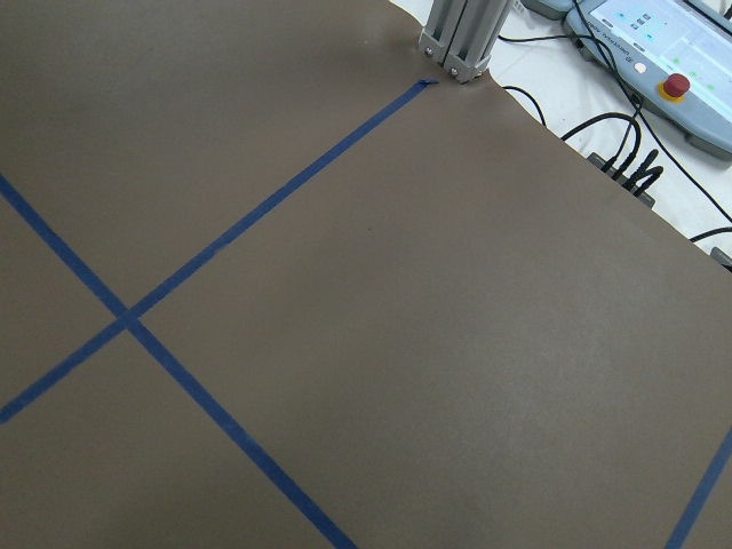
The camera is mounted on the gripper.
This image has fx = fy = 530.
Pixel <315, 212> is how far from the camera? Somewhere near 441 mm.
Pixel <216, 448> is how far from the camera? Somewhere near 354 mm.
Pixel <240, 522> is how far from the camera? Somewhere near 339 mm.
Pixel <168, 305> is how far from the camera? Somewhere near 389 mm.
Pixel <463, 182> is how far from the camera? Somewhere near 476 mm.
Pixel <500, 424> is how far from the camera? Somewhere near 391 mm.
